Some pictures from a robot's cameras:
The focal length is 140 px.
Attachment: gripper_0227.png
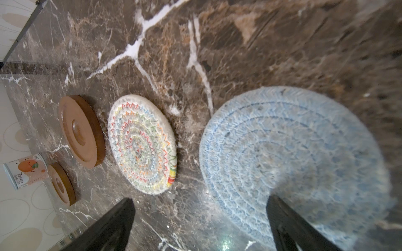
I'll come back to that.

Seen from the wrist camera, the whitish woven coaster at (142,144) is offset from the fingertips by 6.1 cm left.
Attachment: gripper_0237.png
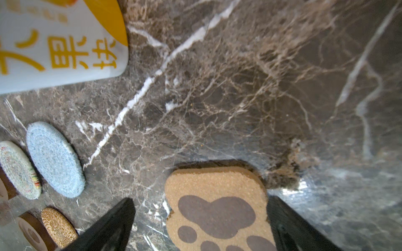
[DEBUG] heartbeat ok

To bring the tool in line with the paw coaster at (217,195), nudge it right.
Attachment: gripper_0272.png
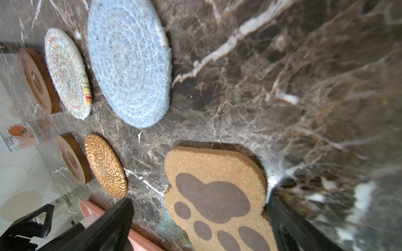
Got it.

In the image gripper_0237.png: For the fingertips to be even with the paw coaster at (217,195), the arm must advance 1.6 cm.
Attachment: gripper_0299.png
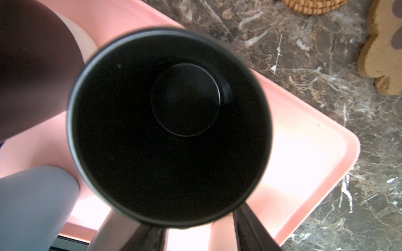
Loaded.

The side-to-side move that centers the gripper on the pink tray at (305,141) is 12.7 cm right.
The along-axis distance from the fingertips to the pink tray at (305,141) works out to 8.0 cm.
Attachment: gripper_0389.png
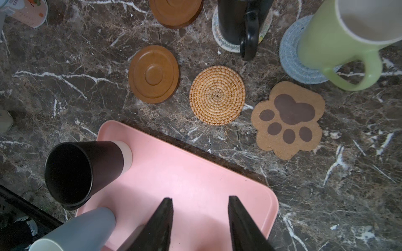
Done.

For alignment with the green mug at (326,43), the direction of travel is right.
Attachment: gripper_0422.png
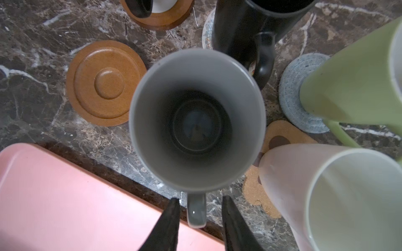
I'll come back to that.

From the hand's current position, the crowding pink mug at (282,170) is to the right.
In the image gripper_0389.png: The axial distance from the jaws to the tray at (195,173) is 14.6 cm.
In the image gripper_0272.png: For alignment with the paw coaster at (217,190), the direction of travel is right.
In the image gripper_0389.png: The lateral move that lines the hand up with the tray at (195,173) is 0.7 cm left.
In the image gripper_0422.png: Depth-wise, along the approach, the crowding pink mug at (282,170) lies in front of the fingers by 3.6 cm.
